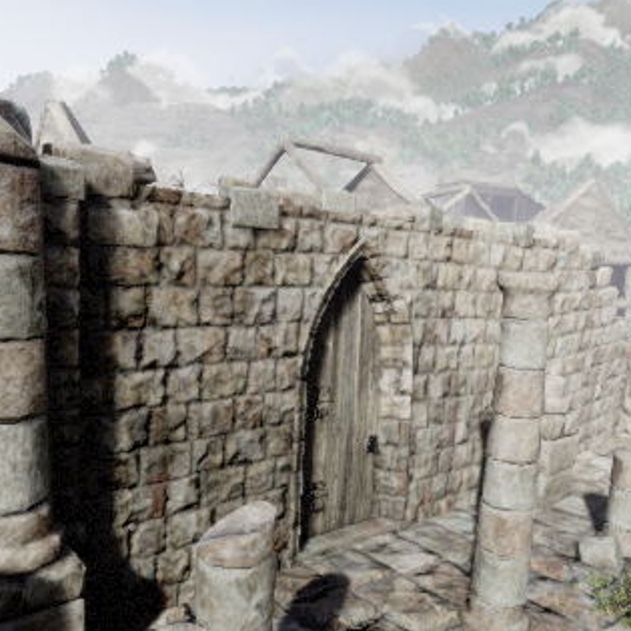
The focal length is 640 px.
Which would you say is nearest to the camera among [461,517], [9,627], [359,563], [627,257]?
[9,627]

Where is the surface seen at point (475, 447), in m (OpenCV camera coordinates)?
(2.73, 2.26, 10.59)

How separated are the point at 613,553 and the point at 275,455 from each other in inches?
196

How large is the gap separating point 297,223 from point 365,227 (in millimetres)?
1128

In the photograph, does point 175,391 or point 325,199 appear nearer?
point 175,391

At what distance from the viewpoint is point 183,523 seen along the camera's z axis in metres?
7.12

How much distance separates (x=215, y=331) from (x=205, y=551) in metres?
3.00

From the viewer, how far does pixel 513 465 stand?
6554mm

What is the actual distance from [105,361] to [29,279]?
1.36 meters

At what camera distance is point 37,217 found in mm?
5182

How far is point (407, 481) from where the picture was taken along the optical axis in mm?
9444

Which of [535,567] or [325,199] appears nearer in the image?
[325,199]

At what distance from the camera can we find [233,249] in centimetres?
701

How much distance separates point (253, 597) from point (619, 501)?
680 cm

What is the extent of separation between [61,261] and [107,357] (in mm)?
1124

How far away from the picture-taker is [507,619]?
671 centimetres

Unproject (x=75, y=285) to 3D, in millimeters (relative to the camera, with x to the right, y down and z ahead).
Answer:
(-2051, -240, 5677)

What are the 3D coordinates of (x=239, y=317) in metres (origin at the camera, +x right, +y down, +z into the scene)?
(-0.82, 0.04, 7.17)

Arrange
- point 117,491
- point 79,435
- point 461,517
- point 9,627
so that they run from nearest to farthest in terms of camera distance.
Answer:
1. point 9,627
2. point 79,435
3. point 117,491
4. point 461,517

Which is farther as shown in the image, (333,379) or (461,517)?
(461,517)

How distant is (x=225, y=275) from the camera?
6982 millimetres

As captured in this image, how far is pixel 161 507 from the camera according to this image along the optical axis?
691cm

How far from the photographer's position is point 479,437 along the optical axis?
10.6m
